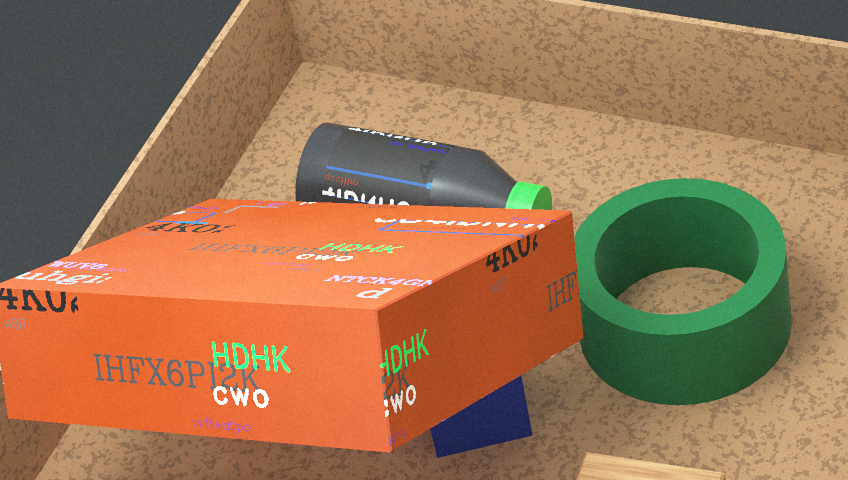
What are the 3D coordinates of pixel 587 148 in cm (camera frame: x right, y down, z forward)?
(8.3, -4.7, 138.2)

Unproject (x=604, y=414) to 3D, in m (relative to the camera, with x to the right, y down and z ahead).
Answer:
(0.083, 0.081, 1.254)

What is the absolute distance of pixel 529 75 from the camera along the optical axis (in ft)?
4.595

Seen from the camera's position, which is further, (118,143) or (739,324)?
(118,143)

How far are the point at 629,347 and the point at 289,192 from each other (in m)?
0.239

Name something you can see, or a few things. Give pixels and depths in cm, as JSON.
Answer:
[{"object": "box", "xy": [292, 320], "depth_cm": 106.7}]

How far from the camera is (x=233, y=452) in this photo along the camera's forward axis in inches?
50.08

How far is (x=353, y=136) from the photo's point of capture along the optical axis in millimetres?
1336

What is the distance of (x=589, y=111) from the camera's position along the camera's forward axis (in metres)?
1.401

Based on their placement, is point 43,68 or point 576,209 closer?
point 576,209

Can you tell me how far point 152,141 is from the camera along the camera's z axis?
52.23 inches

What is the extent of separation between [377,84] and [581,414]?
265mm

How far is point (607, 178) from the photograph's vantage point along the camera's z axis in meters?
1.364

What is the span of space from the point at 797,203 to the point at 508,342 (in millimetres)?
255

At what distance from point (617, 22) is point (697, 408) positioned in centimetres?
21.3

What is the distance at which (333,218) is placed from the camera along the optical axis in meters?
1.209

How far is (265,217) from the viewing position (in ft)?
4.021

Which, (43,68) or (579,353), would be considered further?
(43,68)
